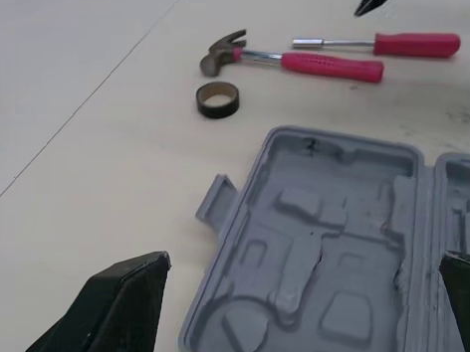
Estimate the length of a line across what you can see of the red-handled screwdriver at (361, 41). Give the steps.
Actual size ~ 17.5 cm
Opposite edges: (293, 39), (459, 46)
Size in pixels = sqrt((459 - 293)**2 + (46 - 39)**2) = 166 px
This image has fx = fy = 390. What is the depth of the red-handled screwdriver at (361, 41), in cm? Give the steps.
Distance from the camera = focal length * actual size / size in pixels = 390 * 17.5 / 166 = 41.1 cm
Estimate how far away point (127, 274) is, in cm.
7.7
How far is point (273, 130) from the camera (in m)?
0.312
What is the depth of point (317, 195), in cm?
28.0
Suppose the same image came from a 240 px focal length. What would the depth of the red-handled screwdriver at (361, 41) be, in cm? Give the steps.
Distance from the camera = focal length * actual size / size in pixels = 240 * 17.5 / 166 = 25.3 cm
